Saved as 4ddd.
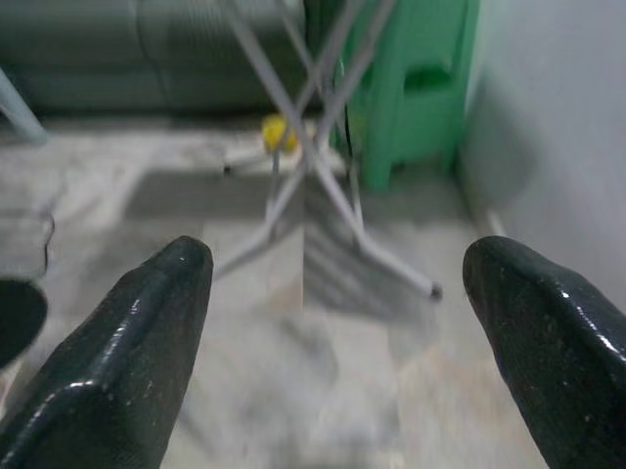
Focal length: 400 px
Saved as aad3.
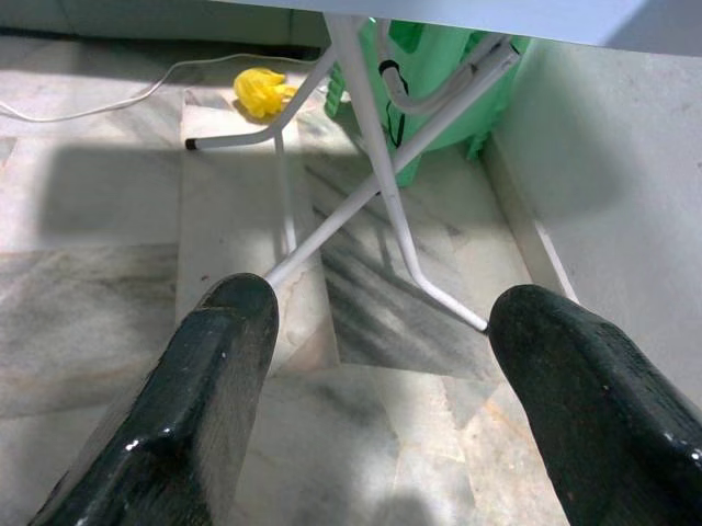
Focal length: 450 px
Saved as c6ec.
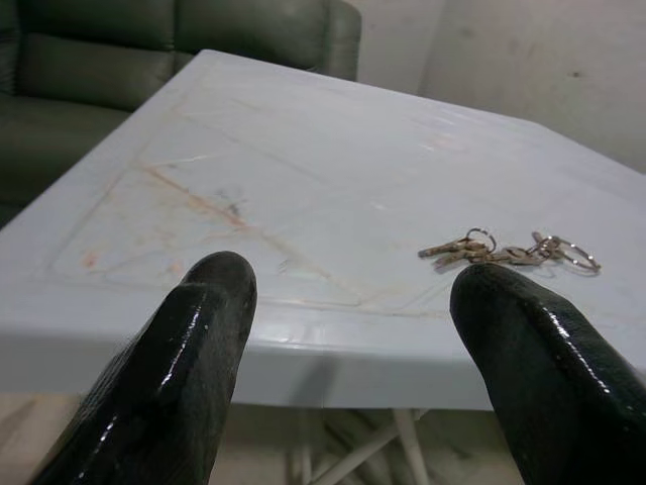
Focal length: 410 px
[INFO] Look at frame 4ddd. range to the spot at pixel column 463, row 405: 806 millimeters
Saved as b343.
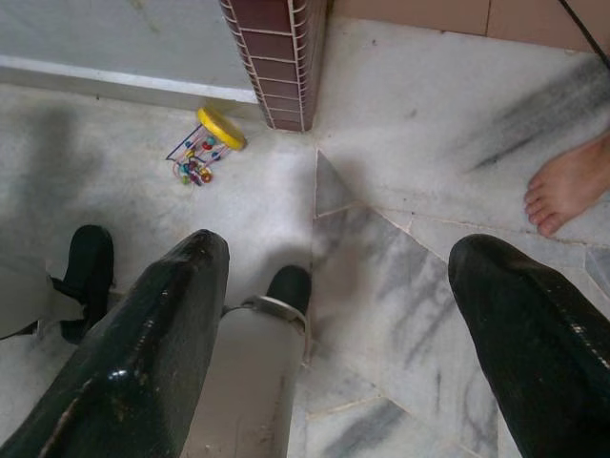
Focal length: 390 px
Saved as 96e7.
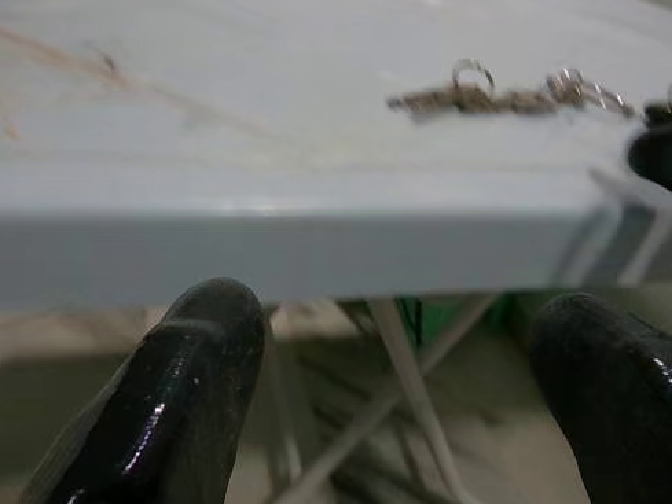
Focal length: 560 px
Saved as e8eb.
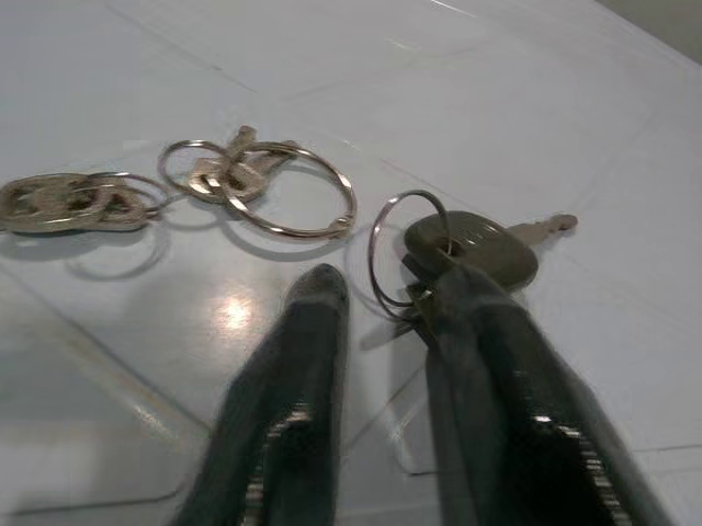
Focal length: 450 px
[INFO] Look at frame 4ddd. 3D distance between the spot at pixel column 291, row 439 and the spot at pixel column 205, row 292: 769 millimeters
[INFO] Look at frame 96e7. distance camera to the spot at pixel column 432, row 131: 246 millimeters
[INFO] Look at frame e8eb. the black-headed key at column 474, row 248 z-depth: 128 millimeters
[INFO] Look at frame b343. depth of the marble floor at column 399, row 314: 652 millimeters
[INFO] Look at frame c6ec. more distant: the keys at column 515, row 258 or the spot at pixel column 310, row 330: the keys at column 515, row 258
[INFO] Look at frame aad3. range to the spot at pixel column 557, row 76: 957 millimeters
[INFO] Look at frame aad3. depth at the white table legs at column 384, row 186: 608 millimeters
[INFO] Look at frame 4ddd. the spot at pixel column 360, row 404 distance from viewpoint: 807 millimeters
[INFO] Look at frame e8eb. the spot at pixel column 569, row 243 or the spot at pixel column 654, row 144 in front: the spot at pixel column 569, row 243
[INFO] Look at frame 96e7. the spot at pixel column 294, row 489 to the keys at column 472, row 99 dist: 636 millimeters
